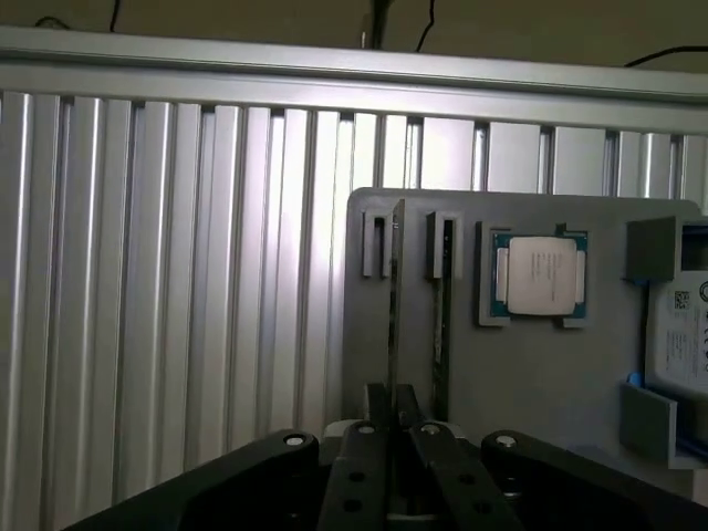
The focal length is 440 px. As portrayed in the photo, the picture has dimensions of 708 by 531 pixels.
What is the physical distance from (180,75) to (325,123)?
89mm

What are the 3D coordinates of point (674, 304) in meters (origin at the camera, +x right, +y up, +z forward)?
(0.166, -0.018, 0.222)

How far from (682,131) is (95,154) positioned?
34.6 centimetres

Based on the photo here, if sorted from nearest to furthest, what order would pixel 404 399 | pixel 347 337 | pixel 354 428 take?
pixel 354 428 → pixel 404 399 → pixel 347 337

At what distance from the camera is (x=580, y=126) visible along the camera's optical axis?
0.258 meters

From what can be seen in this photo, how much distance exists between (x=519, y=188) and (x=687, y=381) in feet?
0.426

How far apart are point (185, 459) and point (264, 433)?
49mm

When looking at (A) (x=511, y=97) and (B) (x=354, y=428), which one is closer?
(B) (x=354, y=428)

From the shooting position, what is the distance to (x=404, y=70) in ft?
0.826

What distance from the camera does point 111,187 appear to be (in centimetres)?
24.9

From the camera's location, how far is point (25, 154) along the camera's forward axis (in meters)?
0.248

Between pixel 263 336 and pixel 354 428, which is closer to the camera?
pixel 354 428

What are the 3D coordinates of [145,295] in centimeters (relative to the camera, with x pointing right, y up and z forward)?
(-12.0, -1.5, 25.0)

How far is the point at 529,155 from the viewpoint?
0.836ft

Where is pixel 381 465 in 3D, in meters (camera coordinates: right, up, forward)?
(0.006, -0.041, 0.092)

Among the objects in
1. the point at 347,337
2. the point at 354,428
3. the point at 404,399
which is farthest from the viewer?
the point at 347,337

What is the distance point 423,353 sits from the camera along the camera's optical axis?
0.244 meters

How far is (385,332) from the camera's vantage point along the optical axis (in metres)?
0.244

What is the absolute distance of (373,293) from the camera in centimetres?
24.4

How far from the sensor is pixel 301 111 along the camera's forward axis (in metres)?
0.253

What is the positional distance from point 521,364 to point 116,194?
0.251 meters

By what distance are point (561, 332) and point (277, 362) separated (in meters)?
0.163

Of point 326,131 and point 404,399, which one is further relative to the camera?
point 326,131
